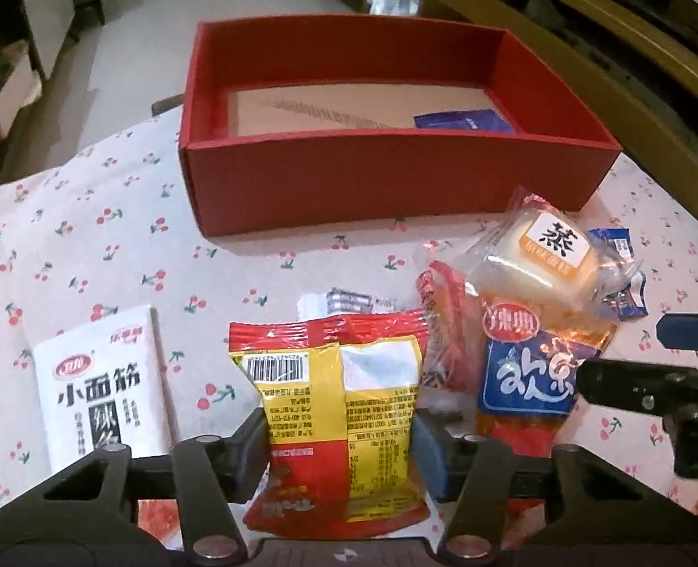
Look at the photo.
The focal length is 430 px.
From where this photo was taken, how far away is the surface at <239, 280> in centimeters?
23.5 centimetres.
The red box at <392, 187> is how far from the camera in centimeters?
24.8 centimetres.
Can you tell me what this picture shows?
A gripper is at a table with a cherry-patterned cloth, where several packaged snacks lie in front of an open red box.
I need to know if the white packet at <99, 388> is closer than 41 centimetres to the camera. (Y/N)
Y.
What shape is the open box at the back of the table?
Rectangular
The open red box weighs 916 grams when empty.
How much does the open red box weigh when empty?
916 grams
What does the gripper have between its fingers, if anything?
A red and yellow snack packet
